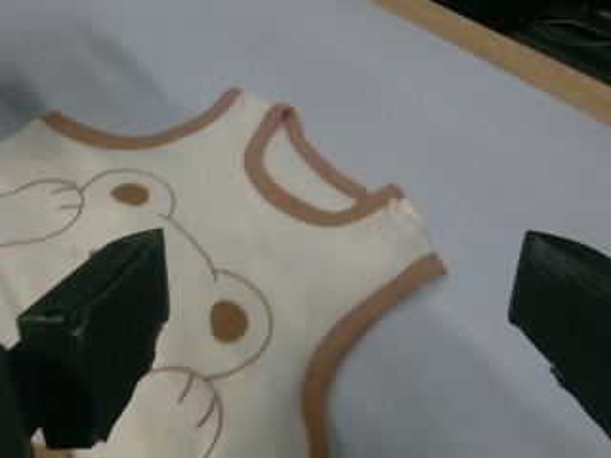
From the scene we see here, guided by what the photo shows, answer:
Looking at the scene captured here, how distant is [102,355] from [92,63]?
14.89 inches

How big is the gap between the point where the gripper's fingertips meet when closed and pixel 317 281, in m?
0.125

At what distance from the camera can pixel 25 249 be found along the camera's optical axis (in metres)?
0.240

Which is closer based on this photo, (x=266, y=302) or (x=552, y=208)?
(x=266, y=302)

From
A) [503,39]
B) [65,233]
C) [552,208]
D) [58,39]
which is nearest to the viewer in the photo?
[65,233]

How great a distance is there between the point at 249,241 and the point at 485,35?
0.388 metres

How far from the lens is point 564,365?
77mm

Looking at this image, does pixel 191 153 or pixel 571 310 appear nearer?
pixel 571 310

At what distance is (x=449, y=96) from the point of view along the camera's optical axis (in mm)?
351

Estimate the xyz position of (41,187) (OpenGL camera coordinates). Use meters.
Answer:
(-0.175, 0.027, -0.270)

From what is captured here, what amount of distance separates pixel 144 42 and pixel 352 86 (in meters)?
0.204

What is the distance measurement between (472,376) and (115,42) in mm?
405

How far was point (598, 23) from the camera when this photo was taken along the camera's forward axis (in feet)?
5.829

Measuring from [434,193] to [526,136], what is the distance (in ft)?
0.345

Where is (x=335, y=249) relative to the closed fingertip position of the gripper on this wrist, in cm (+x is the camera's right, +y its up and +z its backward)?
(1.1, -0.6, -13.7)

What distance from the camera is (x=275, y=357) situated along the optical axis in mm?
207

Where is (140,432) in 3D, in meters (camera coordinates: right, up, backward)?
(-0.074, -0.092, -0.184)

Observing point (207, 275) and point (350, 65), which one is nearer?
point (207, 275)

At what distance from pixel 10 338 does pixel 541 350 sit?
23.3 centimetres

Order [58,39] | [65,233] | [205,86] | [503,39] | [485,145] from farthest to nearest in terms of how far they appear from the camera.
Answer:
[503,39]
[58,39]
[205,86]
[485,145]
[65,233]

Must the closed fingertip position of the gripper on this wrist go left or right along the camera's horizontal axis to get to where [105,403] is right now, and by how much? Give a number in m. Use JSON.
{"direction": "left", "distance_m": 0.038}

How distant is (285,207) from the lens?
26.8 cm

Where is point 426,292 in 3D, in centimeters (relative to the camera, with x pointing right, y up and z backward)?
(6.8, -3.6, -23.4)

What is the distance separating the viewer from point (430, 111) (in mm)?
336

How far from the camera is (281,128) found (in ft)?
1.036

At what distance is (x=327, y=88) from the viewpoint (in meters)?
0.351

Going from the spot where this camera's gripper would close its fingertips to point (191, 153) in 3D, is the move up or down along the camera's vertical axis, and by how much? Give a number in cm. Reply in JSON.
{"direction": "up", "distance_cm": 6.0}
